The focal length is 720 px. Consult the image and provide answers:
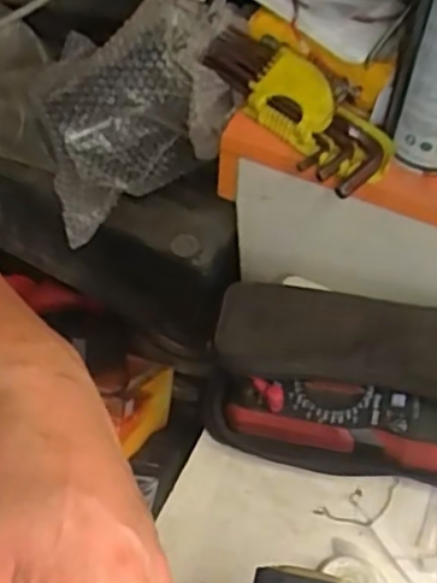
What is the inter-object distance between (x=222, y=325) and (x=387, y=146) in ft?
0.560

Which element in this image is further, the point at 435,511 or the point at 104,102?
the point at 104,102

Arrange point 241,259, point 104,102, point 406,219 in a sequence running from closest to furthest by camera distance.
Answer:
point 406,219
point 104,102
point 241,259

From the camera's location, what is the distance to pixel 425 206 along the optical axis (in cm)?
50.8

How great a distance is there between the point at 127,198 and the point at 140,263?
2.38 inches

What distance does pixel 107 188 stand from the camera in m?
0.614

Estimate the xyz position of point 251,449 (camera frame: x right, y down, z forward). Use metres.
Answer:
(0.023, 0.111, 0.500)

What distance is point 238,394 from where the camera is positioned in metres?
0.492

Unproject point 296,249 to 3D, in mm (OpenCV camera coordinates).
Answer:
(64, -34, 600)

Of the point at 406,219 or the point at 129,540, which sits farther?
the point at 406,219

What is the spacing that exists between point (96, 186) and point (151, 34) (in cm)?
12.9

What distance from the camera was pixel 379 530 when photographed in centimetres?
47.9

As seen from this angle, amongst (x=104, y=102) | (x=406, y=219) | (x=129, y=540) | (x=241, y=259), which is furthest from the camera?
(x=241, y=259)

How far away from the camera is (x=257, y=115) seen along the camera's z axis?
1.784 feet

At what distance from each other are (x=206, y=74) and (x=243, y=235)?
137 mm

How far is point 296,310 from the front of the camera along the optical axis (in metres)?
0.527

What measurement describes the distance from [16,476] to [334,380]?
29.7 cm

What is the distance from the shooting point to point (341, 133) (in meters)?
0.525

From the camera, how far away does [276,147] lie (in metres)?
0.533

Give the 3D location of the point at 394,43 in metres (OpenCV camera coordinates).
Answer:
(0.119, -0.167, 0.502)

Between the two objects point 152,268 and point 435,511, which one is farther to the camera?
point 152,268

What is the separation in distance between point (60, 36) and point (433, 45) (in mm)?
433

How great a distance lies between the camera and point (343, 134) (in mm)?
525
